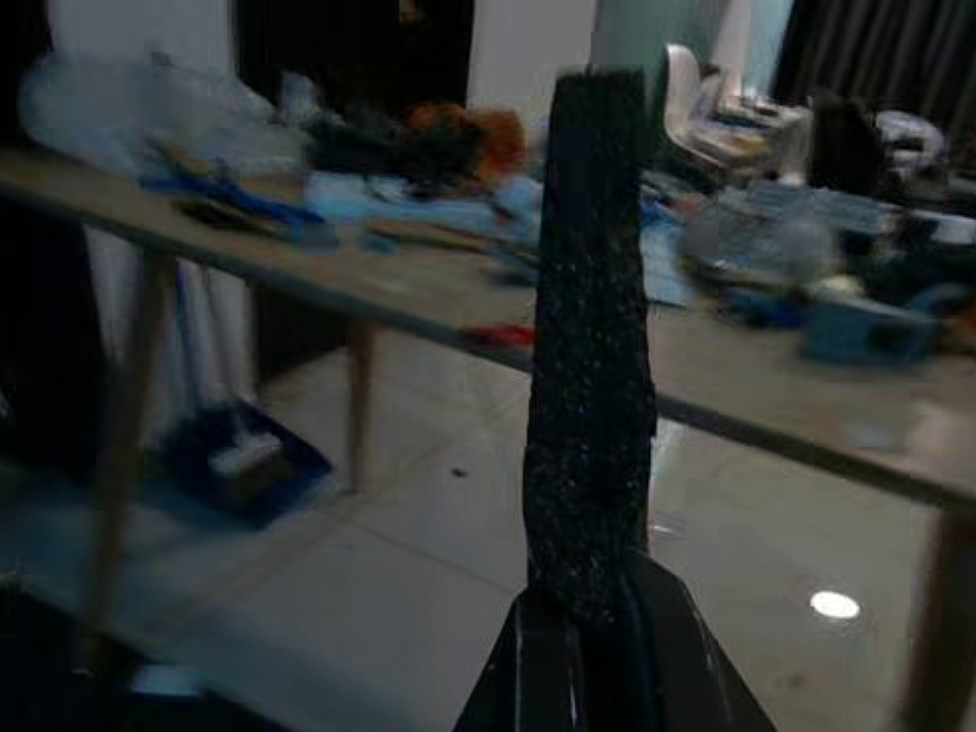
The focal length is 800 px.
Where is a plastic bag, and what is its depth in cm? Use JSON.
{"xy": [98, 110], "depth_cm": 87.0}
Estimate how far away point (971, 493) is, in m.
0.49
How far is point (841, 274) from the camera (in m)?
0.72
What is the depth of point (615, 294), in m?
0.12
